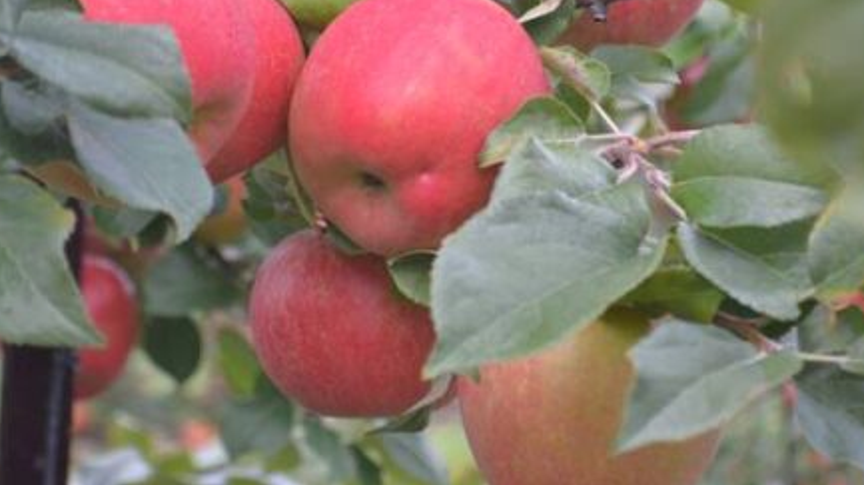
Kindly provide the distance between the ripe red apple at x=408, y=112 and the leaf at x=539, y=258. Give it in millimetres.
Around 89 millimeters
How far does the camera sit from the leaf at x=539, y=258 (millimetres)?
Around 684 millimeters
